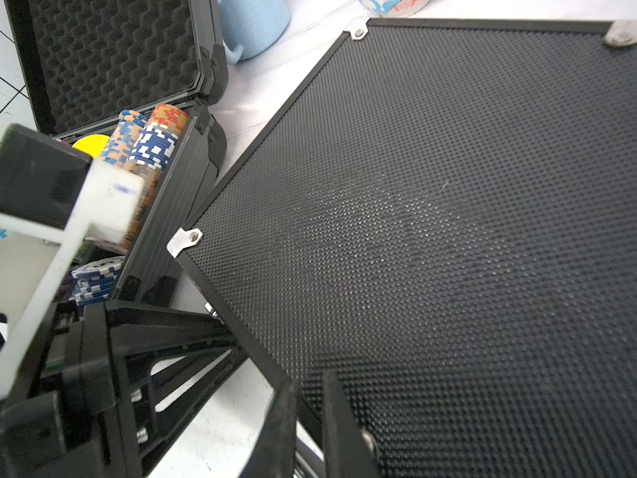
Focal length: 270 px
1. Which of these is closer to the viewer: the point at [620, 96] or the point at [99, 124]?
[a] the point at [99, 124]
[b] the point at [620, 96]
b
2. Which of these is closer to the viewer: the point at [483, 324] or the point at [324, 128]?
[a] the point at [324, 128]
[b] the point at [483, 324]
b
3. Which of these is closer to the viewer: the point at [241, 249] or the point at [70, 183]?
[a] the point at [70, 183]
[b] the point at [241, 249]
a
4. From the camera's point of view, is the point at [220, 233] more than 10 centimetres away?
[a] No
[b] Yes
b
